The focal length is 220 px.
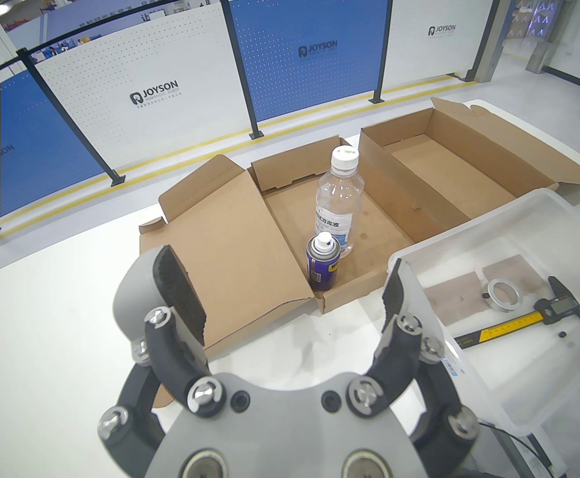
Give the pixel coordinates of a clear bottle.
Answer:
[338, 203]

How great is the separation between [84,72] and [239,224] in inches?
86.68

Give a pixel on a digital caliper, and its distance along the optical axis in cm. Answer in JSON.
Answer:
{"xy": [512, 324], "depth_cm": 27.3}

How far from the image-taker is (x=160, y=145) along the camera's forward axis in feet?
6.77

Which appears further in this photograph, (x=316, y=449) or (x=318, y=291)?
(x=318, y=291)

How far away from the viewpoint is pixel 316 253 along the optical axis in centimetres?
26.9

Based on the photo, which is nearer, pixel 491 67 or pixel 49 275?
pixel 49 275

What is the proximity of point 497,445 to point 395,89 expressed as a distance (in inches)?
128.41

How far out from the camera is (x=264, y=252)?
0.33 m

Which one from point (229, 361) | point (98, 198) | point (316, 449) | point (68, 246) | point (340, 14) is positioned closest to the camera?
point (316, 449)

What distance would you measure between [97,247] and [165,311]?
52.2 cm

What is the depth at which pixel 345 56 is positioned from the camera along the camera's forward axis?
79.09 inches

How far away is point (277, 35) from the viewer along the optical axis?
1729 millimetres

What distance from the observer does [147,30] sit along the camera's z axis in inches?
56.16

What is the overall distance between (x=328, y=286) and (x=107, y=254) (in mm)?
460

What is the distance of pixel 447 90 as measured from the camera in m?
2.35

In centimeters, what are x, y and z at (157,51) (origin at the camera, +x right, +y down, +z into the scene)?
(-98.2, -151.3, 154.2)

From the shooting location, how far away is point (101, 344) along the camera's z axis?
0.34m

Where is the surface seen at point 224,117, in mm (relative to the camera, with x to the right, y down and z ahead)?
(-592, -1283, 2076)

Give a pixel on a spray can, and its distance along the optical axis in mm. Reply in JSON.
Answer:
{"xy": [322, 265], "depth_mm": 275}

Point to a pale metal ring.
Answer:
(501,294)
